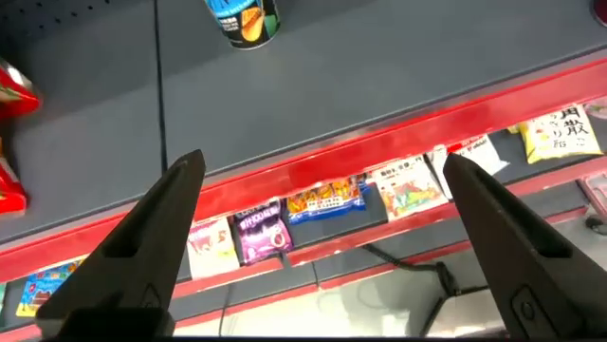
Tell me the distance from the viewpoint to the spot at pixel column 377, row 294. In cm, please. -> 105.0
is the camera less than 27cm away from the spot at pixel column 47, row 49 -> no
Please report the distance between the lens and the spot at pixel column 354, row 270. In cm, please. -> 100.8
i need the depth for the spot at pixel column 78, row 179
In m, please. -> 0.317
